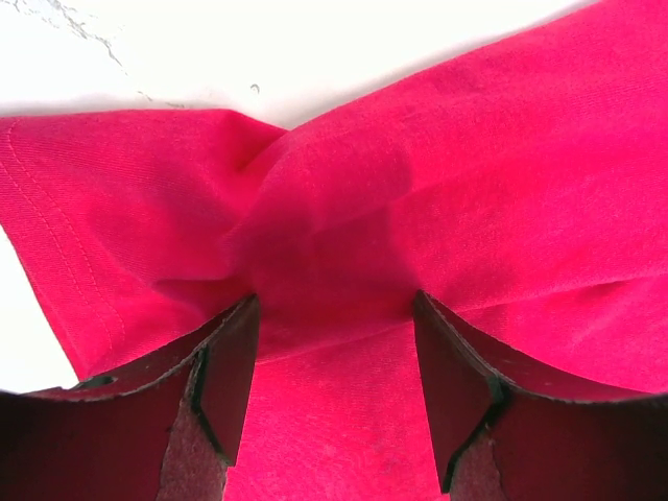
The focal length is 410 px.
Seen from the camera, pixel (x=534, y=56) lies at a depth of 12.0 centimeters.
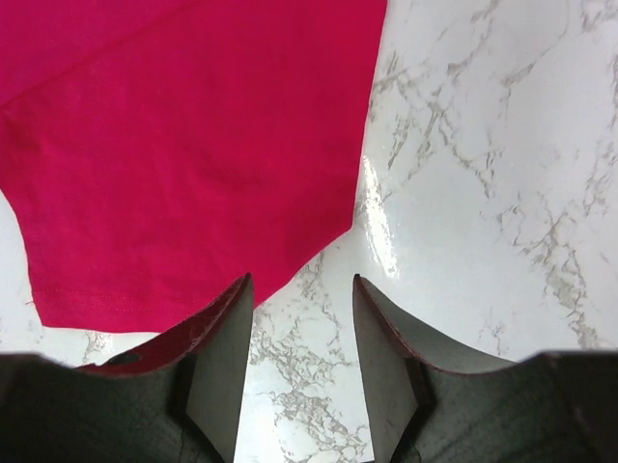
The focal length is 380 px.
Seen from the camera, pixel (x=525, y=174) lies at a depth of 18.8 centimeters.
